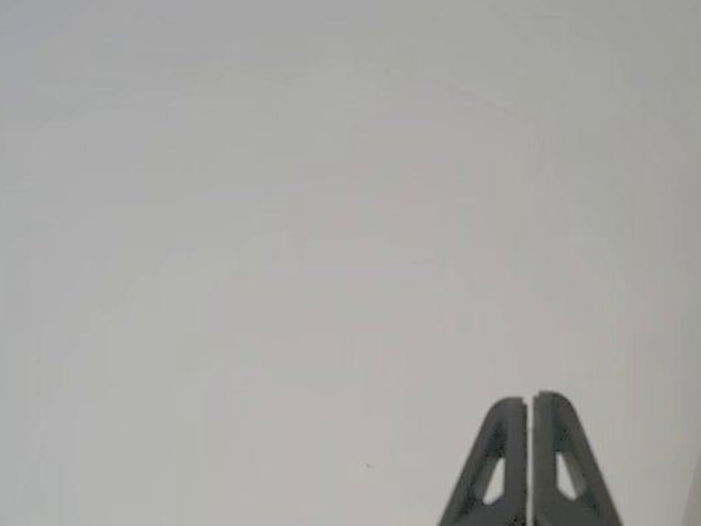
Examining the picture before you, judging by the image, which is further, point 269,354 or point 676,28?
point 269,354

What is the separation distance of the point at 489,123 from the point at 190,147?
0.239m

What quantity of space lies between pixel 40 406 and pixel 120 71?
1.073 ft

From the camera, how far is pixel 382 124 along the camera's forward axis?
537 millimetres

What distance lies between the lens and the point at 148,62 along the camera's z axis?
56.1 centimetres

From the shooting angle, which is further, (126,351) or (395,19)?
(126,351)

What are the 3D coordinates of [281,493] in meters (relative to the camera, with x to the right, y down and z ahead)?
(-0.067, 0.231, 0.688)

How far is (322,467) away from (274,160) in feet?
0.984

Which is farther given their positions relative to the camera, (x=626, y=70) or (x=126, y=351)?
(x=126, y=351)

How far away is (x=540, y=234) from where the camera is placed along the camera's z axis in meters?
0.544

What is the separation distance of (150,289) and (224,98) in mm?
183

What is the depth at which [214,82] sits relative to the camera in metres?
0.554

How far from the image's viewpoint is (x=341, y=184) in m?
0.558

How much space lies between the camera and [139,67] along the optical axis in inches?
22.17

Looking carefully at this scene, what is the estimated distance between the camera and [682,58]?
47.6 cm

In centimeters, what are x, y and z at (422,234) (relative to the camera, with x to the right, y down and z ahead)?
(6.1, -2.4, 55.9)

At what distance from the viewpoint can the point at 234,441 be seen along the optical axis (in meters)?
0.671

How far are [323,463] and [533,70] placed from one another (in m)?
0.414

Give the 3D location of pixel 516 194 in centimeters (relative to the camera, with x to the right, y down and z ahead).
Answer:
(13.6, -5.7, 53.6)

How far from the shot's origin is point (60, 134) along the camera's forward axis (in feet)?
1.954

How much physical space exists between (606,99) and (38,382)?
22.33 inches
